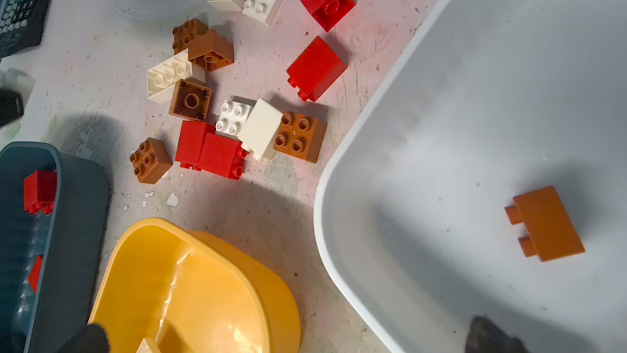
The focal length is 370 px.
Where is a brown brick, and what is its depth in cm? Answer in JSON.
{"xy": [302, 131], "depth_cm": 28.8}
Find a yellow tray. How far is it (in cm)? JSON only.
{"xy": [186, 292], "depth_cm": 33.3}
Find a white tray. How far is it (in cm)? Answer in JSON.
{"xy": [596, 65], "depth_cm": 21.4}
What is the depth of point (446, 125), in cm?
25.1
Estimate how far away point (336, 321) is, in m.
0.26
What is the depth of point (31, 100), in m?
0.57
